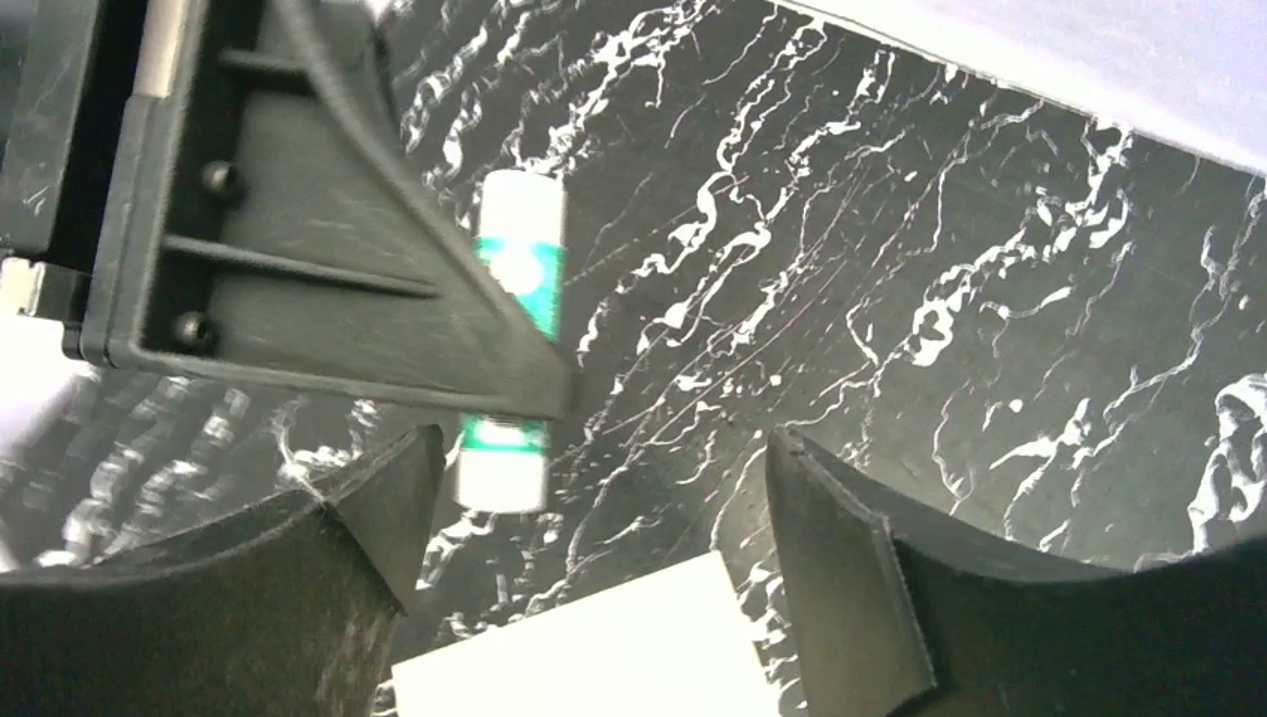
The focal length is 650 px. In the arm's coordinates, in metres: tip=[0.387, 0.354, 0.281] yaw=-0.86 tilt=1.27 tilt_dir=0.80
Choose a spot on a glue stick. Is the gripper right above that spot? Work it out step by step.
Glue stick: at (504, 462)
Spot straight below the gripper: (735, 551)
Gap right in the picture ≈ -0.017 m
Gap up in the picture ≈ -0.006 m, after correcting for the viewing angle (in raw pixels, the point is above the landing spot)
Picture right, in the arm's axes = (cos(yaw), sin(yaw)) = (cos(-0.86), sin(-0.86)) = (0.652, -0.758)
Picture up, in the arm's axes = (-sin(yaw), cos(yaw)) = (0.758, 0.652)
Move = gap right * picture right + gap up * picture up = -0.017 * (0.652, -0.758) + (-0.006) * (0.758, 0.652) = (-0.016, 0.009) m
New position = tip + move = (0.387, 0.354) + (-0.016, 0.009) = (0.371, 0.363) m
Distance to move = sqrt((-0.016)^2 + 0.009^2) = 0.018 m
Lined up (within 0.02 m)? 0.018 < 0.02, so yes
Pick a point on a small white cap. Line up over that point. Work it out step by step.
Small white cap: at (525, 197)
Spot straight below the gripper: (735, 551)
Gap right in the picture ≈ -0.009 m
Gap up in the picture ≈ 0.048 m
Picture right, in the arm's axes = (cos(yaw), sin(yaw)) = (cos(-0.86), sin(-0.86)) = (0.652, -0.758)
Picture up, in the arm's axes = (-sin(yaw), cos(yaw)) = (0.758, 0.652)
Move = gap right * picture right + gap up * picture up = -0.009 * (0.652, -0.758) + 0.048 * (0.758, 0.652) = (0.031, 0.038) m
New position = tip + move = (0.387, 0.354) + (0.031, 0.038) = (0.418, 0.392) m
Distance to move = sqrt(0.031^2 + 0.038^2) = 0.049 m
Already lined up (within 0.02 m)? 0.049 >= 0.02, so no
